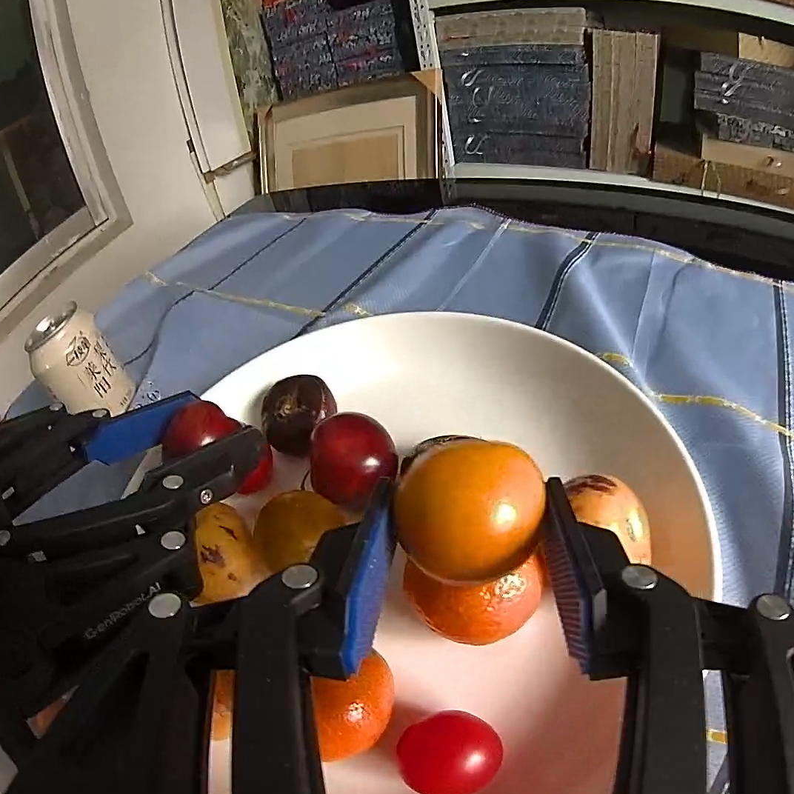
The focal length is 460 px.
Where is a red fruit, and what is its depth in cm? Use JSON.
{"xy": [352, 451], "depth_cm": 17.4}
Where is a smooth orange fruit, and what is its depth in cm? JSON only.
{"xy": [472, 498], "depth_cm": 9.8}
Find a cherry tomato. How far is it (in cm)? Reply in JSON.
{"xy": [451, 755], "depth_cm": 9.5}
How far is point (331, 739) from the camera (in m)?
0.096
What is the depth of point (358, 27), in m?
1.046
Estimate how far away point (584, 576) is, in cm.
7.5
